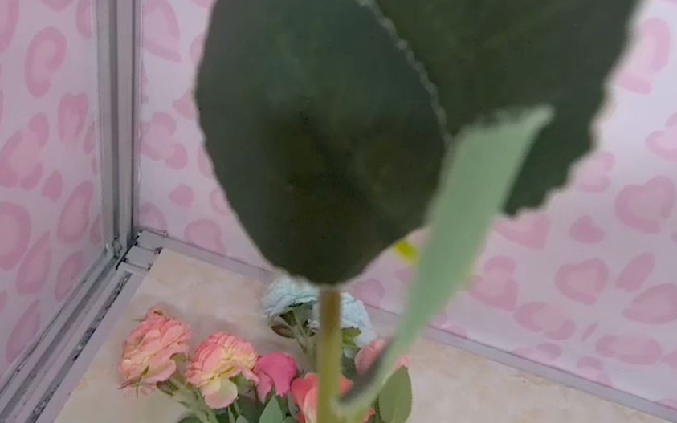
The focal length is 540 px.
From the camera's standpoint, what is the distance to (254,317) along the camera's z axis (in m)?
0.632

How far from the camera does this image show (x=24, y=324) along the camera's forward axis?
22.24 inches

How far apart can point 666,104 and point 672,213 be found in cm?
11.8

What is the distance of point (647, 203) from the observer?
567 millimetres

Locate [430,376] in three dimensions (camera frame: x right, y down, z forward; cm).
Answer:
(10.5, 18.0, 63.4)

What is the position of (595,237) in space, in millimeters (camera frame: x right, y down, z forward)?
(280, 26, 600)

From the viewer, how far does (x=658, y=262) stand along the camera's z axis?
1.977ft

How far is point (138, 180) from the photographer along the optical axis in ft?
2.181

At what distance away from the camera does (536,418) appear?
63.1cm

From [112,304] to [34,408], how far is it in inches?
5.30

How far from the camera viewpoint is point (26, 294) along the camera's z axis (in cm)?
55.2

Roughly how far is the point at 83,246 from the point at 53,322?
89mm

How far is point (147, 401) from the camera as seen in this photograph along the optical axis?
1.730ft

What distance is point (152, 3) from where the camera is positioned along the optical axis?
21.13 inches

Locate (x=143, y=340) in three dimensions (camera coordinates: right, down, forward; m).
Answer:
(-0.182, 0.112, 0.495)
